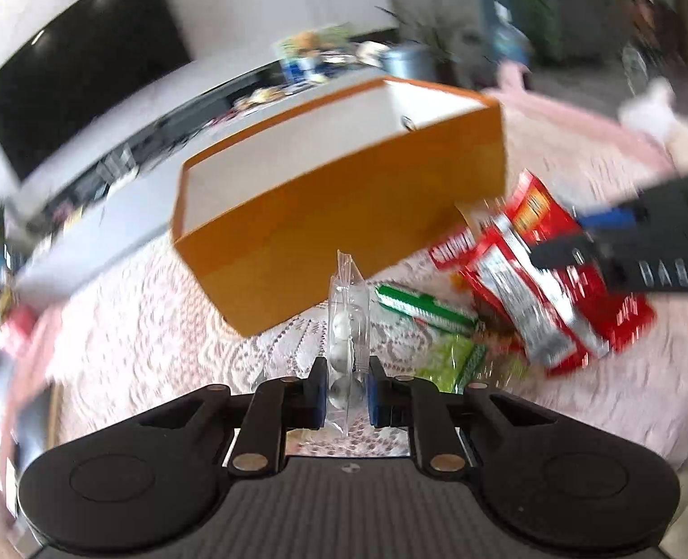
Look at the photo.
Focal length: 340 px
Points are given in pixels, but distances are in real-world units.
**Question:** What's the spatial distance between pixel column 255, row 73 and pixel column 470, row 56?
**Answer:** 1.48 meters

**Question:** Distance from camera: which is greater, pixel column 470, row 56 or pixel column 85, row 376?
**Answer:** pixel column 470, row 56

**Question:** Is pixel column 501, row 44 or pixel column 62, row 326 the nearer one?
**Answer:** pixel column 62, row 326

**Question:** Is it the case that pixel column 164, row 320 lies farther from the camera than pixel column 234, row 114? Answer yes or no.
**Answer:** no

